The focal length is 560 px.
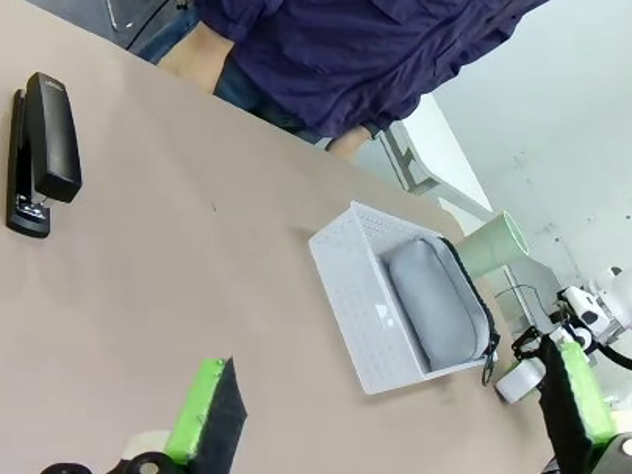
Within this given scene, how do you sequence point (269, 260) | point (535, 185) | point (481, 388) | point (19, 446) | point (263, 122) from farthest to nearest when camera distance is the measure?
point (535, 185)
point (481, 388)
point (263, 122)
point (269, 260)
point (19, 446)

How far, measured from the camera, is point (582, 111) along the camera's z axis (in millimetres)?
3514

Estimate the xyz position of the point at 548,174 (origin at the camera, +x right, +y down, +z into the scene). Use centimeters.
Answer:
(158.8, -42.3, 362.4)

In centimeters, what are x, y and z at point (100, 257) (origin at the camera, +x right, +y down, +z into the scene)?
(-16.0, 1.6, 39.9)

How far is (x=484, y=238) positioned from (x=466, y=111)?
2.571 meters

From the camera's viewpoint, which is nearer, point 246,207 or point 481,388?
point 246,207

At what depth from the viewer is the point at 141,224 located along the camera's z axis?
45.3cm

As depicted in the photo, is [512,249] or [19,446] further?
[512,249]

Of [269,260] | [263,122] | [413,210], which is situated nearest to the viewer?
[269,260]

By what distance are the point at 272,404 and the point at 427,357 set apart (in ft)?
1.137

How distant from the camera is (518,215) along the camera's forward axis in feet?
12.175

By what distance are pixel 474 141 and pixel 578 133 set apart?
741 millimetres

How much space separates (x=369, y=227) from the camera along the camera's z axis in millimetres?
699

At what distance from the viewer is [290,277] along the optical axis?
59.6 cm

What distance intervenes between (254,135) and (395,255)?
10.45 inches

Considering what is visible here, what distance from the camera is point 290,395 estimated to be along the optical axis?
497 millimetres

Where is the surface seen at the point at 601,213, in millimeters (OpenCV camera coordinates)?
(1876, -143, 3392)

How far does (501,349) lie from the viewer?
1084mm

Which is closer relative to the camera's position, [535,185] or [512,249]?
[512,249]

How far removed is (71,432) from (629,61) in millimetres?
3737

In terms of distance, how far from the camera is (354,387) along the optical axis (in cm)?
58.8

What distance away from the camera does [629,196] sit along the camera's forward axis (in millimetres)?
3291

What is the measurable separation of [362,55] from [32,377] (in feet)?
1.882
